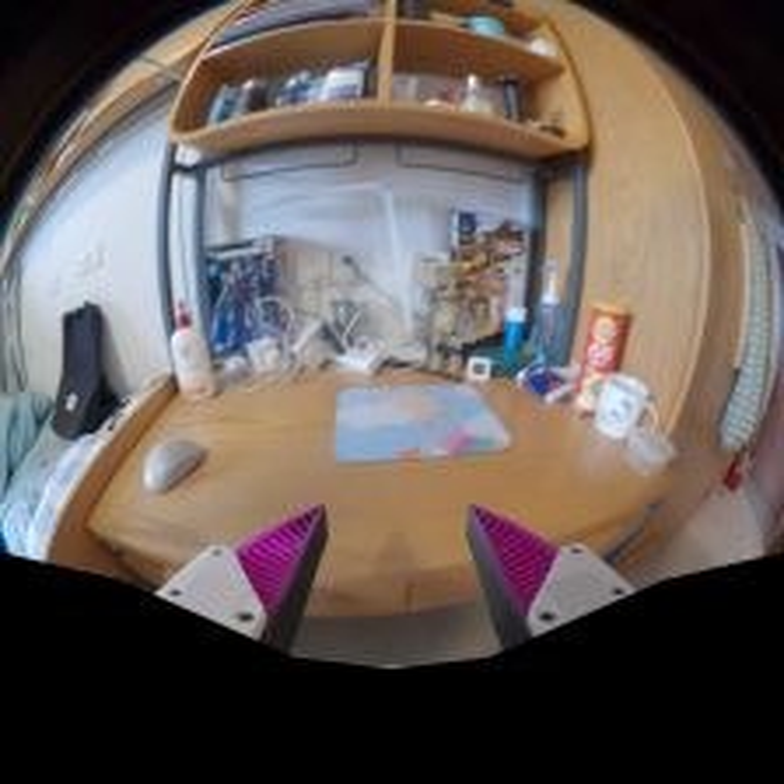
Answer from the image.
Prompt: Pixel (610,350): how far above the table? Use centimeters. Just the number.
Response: 13.3

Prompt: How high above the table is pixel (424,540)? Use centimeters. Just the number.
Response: 0.0

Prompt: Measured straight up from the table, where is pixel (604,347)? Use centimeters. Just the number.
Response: 13.6

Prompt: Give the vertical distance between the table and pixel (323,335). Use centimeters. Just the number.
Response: 8.4

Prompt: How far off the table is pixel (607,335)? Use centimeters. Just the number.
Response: 15.9

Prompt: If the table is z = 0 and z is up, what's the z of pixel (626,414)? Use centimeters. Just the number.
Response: 5.2

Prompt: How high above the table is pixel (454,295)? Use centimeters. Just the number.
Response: 16.0

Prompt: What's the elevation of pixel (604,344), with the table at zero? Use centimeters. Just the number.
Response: 14.2

